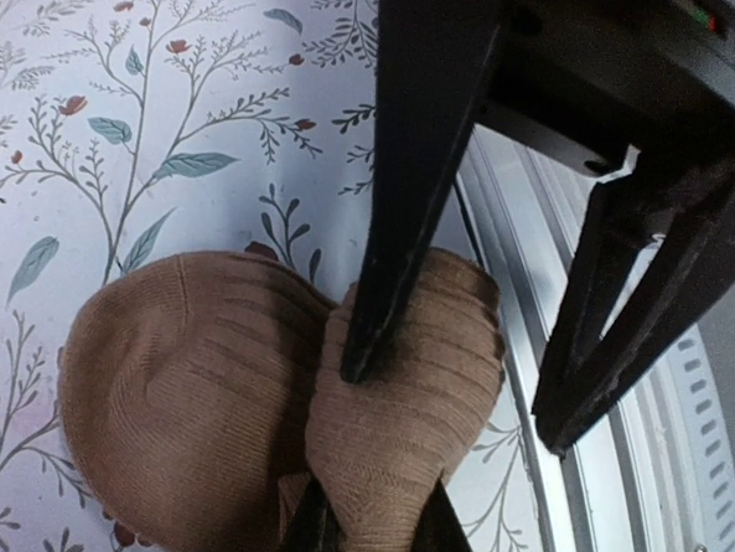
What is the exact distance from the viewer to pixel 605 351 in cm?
7.6

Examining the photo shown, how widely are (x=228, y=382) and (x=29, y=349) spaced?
69 mm

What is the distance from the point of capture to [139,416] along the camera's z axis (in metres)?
0.09

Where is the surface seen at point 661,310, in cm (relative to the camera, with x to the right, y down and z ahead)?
(5.5, 0.7, 6.6)

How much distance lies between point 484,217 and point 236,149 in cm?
9.9

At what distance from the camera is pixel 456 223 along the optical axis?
0.16 metres

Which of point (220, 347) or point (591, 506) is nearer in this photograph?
point (220, 347)

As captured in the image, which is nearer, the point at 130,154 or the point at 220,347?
the point at 220,347

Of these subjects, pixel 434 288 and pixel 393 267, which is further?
pixel 434 288

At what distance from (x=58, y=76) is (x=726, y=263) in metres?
0.24

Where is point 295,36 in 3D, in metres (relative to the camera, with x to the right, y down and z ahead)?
(-0.036, -0.118, 0.184)

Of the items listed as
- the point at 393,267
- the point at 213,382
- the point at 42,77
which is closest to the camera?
the point at 393,267

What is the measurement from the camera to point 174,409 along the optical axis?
8.7 centimetres

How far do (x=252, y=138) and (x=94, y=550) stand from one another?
0.479 feet

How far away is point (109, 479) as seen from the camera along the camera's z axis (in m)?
0.08

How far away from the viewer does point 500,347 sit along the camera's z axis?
93 mm

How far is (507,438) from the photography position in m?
0.12

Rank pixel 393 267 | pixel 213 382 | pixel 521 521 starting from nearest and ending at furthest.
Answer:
pixel 393 267 → pixel 213 382 → pixel 521 521

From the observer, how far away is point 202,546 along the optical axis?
79 millimetres

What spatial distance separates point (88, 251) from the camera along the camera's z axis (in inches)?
4.52

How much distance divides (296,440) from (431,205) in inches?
2.56

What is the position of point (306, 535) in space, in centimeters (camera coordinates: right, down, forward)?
(-1.1, 4.5, 6.4)

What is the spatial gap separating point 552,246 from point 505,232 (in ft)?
0.08
